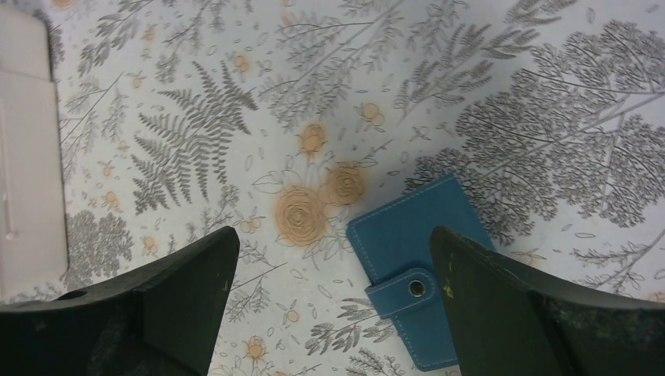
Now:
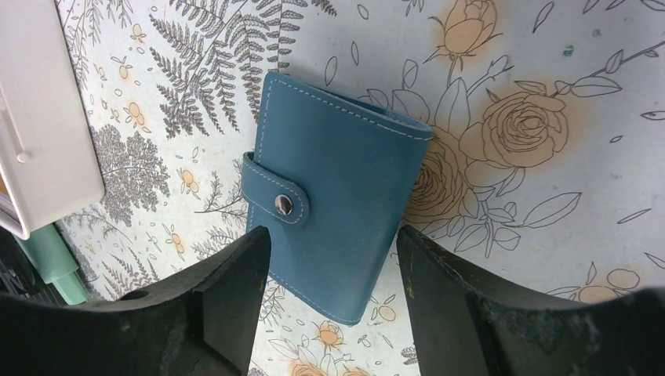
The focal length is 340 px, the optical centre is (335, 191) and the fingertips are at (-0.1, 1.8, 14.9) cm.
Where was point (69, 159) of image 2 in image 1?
[45, 239]
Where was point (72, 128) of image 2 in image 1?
[52, 214]
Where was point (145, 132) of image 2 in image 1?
[117, 212]
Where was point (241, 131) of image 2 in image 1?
[193, 203]
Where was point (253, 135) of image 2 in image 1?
[201, 205]
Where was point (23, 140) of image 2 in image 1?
[14, 223]
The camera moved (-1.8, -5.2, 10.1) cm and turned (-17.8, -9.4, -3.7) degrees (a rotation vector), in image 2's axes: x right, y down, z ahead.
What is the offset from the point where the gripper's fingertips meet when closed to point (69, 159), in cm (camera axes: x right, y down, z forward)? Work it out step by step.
In image 1: (45, 239)
Lens distortion: small
With the camera's turn undone = (45, 239) rotated by (17.8, 9.4, 3.7) degrees = (129, 118)
Shift in x = 129 - 69 = 60 px
Pixels from centre = 129 - 335 = -206 px
Depth = (focal length * move right - pixels from centre * move ahead) / shift = (340 * (-1.8) - (-206) * 10.1) / 60 = (-612 - (-2080.6)) / 60 = 1468.6 / 60 = 24.5 cm
Right of the camera ~ -19.5 cm
Down from the camera ~ -2.4 cm
From the fingertips = (right, down, depth) - fingertips = (-19.5, -2.4, 24.5) - (-0.1, 1.8, 14.9) = (-19.4, -4.2, 9.6) cm
If I closed now, would that point be between the fingertips? no
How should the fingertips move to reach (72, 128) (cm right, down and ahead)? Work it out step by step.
In image 1: (52, 214)
Lens distortion: small
With the camera's turn undone = (52, 214) rotated by (17.8, 9.4, 3.7) degrees = (131, 94)
Shift in x = 131 - 72 = 59 px
Pixels from centre = 131 - 335 = -204 px
Depth = (focal length * move right - pixels from centre * move ahead) / shift = (340 * (-1.8) - (-204) * 10.1) / 59 = (-612 - (-2060.4)) / 59 = 1448.4 / 59 = 24.5 cm
Right of the camera ~ -19.2 cm
Down from the camera ~ -4.7 cm
From the fingertips = (right, down, depth) - fingertips = (-19.2, -4.7, 24.5) - (-0.1, 1.8, 14.9) = (-19.1, -6.5, 9.6) cm
If I closed now, would that point be between the fingertips? no
